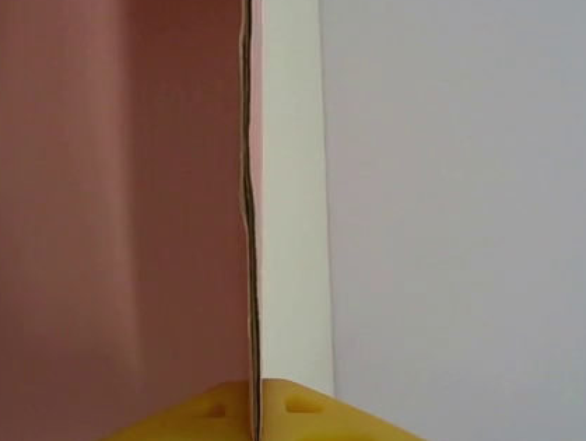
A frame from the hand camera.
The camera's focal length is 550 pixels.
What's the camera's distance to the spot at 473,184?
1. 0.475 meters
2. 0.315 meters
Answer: 1
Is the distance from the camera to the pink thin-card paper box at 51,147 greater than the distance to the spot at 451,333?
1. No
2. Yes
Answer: 1
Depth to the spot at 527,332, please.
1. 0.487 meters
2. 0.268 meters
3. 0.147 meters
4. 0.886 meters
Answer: 1
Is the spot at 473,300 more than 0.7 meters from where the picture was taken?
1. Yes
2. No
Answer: 2
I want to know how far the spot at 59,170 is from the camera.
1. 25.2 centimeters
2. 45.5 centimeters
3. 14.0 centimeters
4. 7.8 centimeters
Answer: 3
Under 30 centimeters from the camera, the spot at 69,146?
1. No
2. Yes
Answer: 2
